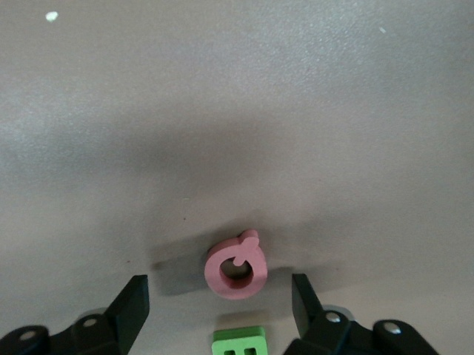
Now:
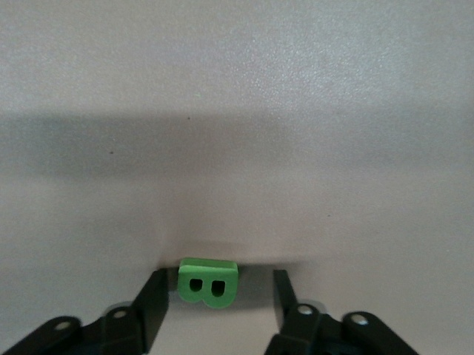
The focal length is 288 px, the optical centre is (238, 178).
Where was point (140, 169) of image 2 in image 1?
[155, 270]
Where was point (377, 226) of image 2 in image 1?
[389, 268]
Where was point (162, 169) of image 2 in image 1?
[174, 266]
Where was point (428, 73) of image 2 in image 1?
[400, 119]
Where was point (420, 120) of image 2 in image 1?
[405, 163]
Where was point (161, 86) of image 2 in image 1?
[153, 200]
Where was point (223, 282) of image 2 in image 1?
[254, 348]
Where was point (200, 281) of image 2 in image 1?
[233, 349]
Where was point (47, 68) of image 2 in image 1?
[57, 210]
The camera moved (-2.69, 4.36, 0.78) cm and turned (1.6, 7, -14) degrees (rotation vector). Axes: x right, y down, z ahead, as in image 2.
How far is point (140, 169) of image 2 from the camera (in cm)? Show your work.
Same point in image 1: (155, 270)
Lens distortion: small
Corrected for the turn = (155, 270) rotated by (-1.6, -7, 14) degrees = (92, 255)
Disparity in y = 255 - 169 = 86 px
Pixels from centre = 255 - 178 = 77 px
Depth = (focal length × move down - pixels from centre × move ahead) / disparity = (288 × 4.36 - 77 × 0.78) / 86 = (1255.68 - 60.06) / 86 = 1195.62 / 86 = 13.9 cm
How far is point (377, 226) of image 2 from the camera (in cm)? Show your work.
Same point in image 1: (389, 268)
Lens distortion: small
Corrected for the turn = (389, 268) rotated by (-1.6, -7, 14) degrees = (323, 301)
Disparity in y = 301 - 226 = 75 px
Pixels from centre = 301 - 178 = 123 px
Depth = (focal length × move down - pixels from centre × move ahead) / disparity = (288 × 4.36 - 123 × 0.78) / 75 = (1255.68 - 95.94) / 75 = 1159.74 / 75 = 15.5 cm
